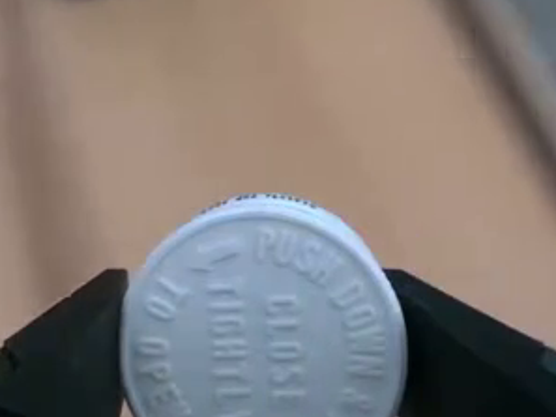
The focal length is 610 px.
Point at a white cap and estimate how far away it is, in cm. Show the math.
Position in the image: (263, 352)
Endpoints: (133, 413), (388, 286)
Size in pixels = √((388 − 133)² + (413 − 286)²) = 285 px
Physical size ≈ 4.3 cm
Distance from the camera = focal length × physical size ÷ size in pixels = 610 × 4.3 ÷ 285 = 9.2 cm
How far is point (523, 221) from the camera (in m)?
0.259
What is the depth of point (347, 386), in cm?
9.0
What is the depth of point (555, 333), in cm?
24.2
